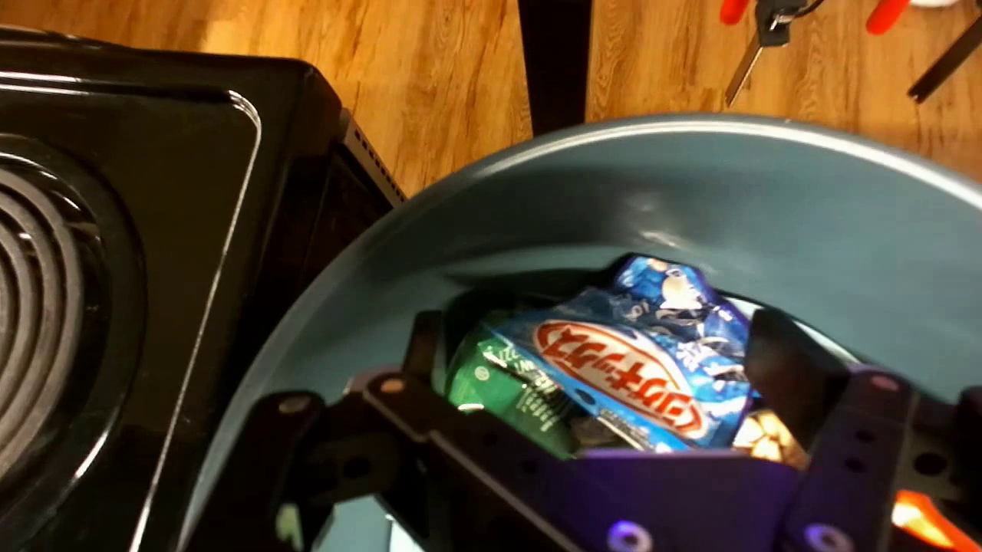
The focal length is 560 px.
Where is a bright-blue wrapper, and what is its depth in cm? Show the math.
Pixel: (635, 346)
Opposite edges: (584, 290), (739, 424)
Apparent size = sqrt((739 - 584)^2 + (424 - 290)^2) = 205 px
True size ≈ 7.7 cm
Distance = focal length * true size / apparent size = 560 * 7.7 / 205 = 21.0 cm
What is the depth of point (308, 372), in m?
0.194
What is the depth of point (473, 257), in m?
0.223
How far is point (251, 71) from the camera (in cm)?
29.8
